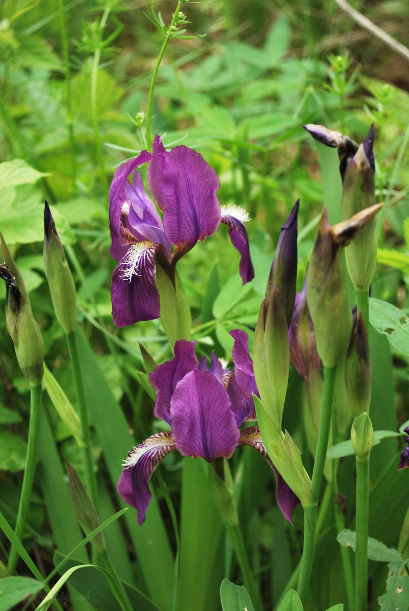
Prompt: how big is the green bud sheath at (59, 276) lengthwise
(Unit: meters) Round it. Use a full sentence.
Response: The longest side of the green bud sheath at (59, 276) is approximately 0.06m.

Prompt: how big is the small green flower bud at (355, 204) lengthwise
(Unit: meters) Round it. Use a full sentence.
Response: The longest side of the small green flower bud at (355, 204) is approximately 0.06m.

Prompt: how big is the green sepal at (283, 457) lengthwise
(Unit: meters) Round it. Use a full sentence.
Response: The longest side of the green sepal at (283, 457) is approximately 0.05m.

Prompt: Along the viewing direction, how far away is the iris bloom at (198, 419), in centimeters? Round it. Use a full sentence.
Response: The iris bloom at (198, 419) lies at roughly 32cm from the camera.

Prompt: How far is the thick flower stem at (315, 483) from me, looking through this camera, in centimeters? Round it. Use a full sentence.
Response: The thick flower stem at (315, 483) appears at a camera distance of 30cm.

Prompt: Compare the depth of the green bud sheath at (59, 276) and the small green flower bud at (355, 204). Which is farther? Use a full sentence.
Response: Out of the green bud sheath at (59, 276) and the small green flower bud at (355, 204), the one further from the camera is the green bud sheath.

